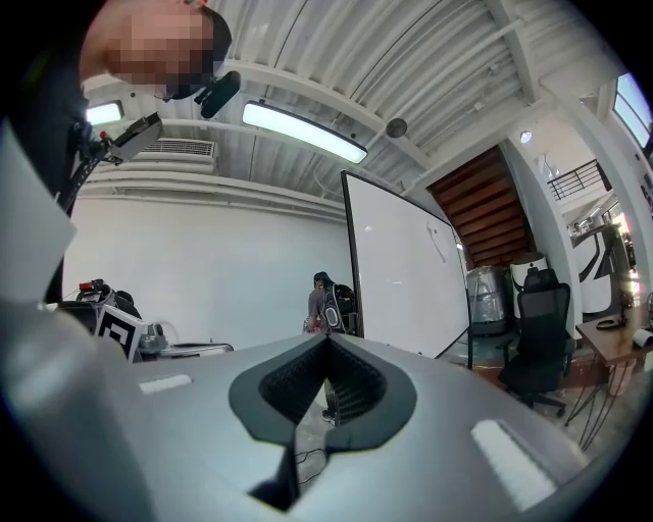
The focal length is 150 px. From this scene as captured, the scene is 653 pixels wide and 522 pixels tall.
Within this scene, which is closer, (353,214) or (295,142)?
(353,214)

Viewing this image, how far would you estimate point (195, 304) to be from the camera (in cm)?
150.1

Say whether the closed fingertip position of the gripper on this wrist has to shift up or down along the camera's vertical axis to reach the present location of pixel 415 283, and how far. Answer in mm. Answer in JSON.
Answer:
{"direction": "down", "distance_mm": 62}

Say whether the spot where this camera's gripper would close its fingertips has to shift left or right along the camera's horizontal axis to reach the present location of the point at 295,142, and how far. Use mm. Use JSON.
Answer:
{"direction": "left", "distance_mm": 321}

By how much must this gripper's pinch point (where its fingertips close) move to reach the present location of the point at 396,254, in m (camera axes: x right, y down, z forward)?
(0.301, -0.074, 0.525)

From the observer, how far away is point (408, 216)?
0.78 metres

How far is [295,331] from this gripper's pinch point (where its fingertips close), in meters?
2.21

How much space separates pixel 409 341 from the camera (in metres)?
0.54

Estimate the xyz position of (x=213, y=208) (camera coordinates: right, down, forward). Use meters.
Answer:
(-1.669, -0.741, 1.886)

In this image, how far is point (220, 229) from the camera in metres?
1.88

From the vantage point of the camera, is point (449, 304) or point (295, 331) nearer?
point (449, 304)

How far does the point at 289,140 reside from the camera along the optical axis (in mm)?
1275

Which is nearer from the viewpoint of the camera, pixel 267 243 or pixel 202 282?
pixel 202 282

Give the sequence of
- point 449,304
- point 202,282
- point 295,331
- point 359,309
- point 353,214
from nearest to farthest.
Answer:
point 359,309 → point 353,214 → point 449,304 → point 202,282 → point 295,331

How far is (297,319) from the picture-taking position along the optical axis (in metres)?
2.10

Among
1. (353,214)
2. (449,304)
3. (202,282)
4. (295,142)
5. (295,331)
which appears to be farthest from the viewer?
(295,331)

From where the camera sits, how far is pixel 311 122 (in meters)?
1.03

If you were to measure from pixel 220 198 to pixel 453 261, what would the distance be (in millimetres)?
2801

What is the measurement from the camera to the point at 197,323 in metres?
1.45

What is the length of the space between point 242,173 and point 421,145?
2.43 metres

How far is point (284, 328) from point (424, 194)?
2910 mm

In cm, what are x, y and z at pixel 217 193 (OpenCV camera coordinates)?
(-146.5, -87.8, 169.8)

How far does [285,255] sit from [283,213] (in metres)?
0.72

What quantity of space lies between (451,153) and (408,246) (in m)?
1.78

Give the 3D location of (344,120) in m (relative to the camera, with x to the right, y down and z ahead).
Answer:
(0.167, -1.431, 1.270)

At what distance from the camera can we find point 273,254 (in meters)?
2.19

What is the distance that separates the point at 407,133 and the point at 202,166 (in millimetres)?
2406
